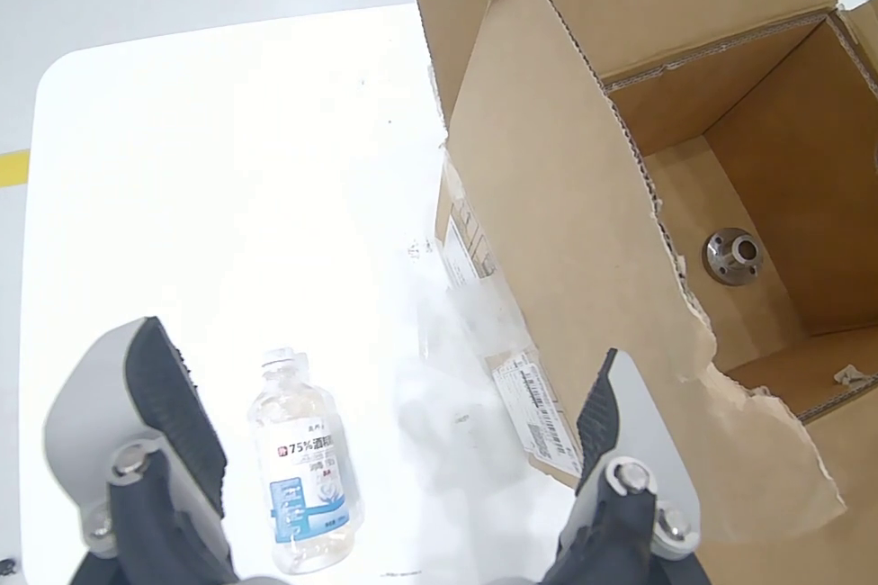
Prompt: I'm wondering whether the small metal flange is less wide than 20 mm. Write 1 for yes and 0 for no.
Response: 0

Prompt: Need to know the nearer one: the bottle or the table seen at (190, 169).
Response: The bottle

